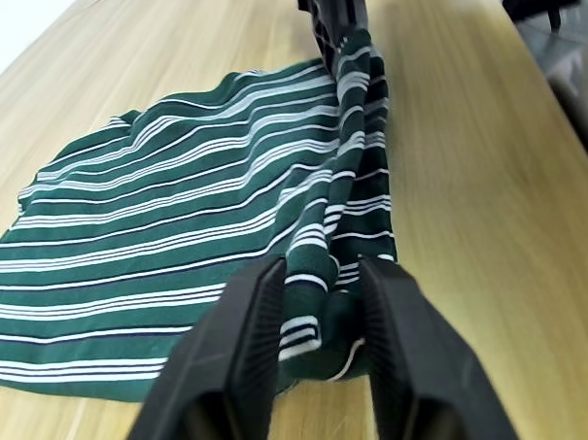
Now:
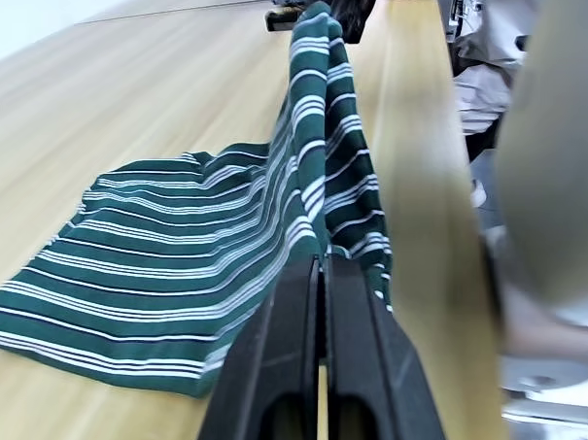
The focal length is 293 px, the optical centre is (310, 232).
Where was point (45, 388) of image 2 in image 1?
[31, 401]
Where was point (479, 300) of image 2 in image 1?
[568, 167]
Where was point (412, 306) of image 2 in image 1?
[465, 202]
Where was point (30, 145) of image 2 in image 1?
[3, 154]
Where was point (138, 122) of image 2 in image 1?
[99, 96]
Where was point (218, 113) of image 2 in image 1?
[178, 57]
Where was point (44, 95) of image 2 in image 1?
[12, 104]
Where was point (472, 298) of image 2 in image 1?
[557, 168]
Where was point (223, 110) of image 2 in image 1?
[183, 52]
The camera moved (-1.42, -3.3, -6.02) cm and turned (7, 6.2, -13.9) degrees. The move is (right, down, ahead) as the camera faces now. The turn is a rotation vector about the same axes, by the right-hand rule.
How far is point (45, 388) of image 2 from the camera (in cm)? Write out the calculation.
Match in image 1: (31, 401)
Lens distortion: small
Without the rotation = (31, 401) rotated by (-7, -6.2, 13.9) degrees = (-109, 385)
Disparity in x = -109 - 45 = -154 px
Pixels from centre = -109 - 310 = -419 px
Depth = (focal length × move right - pixels from centre × move ahead) / disparity = (293 × (-1.42) - (-419) × (-6.02)) / (-154) = (-416.06 - 2522.38) / (-154) = -2938.44 / (-154) = 19.1 cm
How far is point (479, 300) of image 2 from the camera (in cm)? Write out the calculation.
Match in image 1: (568, 167)
Lens distortion: small
Without the rotation = (568, 167) rotated by (-7, -6.2, 13.9) degrees = (518, 261)
Disparity in x = 518 - 479 = 39 px
Pixels from centre = 518 - 310 = 208 px
Depth = (focal length × move right - pixels from centre × move ahead) / disparity = (293 × (-1.42) - 208 × (-6.02)) / 39 = (-416.06 - (-1252.16)) / 39 = 836.1 / 39 = 21.4 cm
